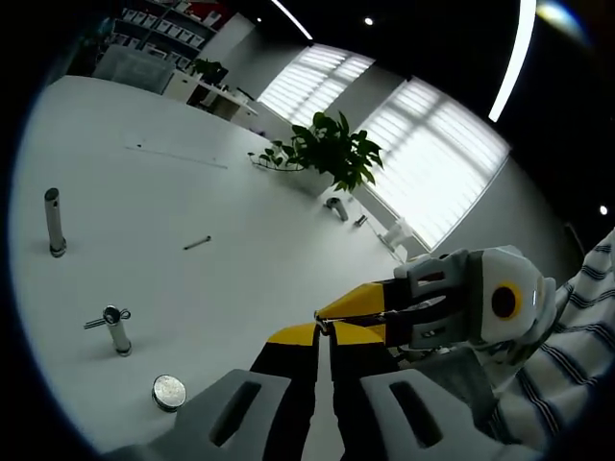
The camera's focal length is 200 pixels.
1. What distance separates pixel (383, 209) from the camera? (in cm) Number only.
233.5
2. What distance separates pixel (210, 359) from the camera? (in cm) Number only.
14.4
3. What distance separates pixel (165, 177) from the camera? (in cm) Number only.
27.2
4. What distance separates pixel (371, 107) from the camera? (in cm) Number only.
234.1
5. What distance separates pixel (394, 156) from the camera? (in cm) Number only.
230.8
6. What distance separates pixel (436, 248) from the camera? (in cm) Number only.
213.3
